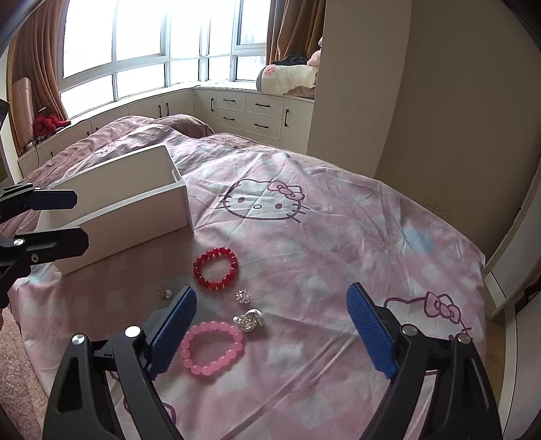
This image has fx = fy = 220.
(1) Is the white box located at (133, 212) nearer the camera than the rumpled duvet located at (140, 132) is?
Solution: yes
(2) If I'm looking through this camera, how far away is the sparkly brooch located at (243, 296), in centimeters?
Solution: 26.4 cm
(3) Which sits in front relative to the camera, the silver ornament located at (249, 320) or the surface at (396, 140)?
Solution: the silver ornament located at (249, 320)
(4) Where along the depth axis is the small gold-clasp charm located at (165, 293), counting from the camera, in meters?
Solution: 0.258 m
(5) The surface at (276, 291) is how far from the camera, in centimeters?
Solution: 26.8 cm
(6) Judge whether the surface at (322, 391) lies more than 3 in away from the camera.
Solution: yes
